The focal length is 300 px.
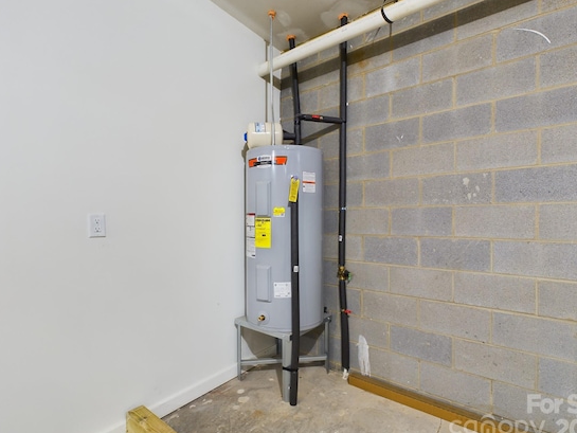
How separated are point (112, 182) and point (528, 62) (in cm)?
216

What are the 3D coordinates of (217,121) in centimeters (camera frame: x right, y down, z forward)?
(-47, -64, 199)

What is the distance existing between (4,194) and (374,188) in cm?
184

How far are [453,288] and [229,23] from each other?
222 centimetres

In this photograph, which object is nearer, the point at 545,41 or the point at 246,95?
the point at 545,41

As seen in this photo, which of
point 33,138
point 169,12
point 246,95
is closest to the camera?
point 33,138

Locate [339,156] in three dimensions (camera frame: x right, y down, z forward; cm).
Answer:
(36, -43, 209)

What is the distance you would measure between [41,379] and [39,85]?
1.25 meters

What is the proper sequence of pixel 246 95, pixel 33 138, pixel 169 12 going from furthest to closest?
pixel 246 95, pixel 169 12, pixel 33 138

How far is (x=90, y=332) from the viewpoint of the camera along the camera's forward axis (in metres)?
1.48

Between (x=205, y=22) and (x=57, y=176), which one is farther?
(x=205, y=22)

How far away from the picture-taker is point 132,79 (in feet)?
5.19

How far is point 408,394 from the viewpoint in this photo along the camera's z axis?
183 centimetres

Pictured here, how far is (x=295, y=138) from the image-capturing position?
6.88 ft

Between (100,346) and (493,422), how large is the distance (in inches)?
79.3

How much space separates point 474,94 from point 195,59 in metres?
1.65

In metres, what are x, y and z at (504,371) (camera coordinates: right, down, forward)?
(1.11, 0.79, 1.55)

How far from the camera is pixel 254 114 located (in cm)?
223

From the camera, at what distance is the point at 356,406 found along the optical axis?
1798 millimetres

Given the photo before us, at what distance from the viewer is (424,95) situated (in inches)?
68.8

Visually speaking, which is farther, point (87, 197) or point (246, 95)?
point (246, 95)

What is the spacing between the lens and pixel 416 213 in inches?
70.6

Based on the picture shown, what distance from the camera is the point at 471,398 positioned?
65.0 inches
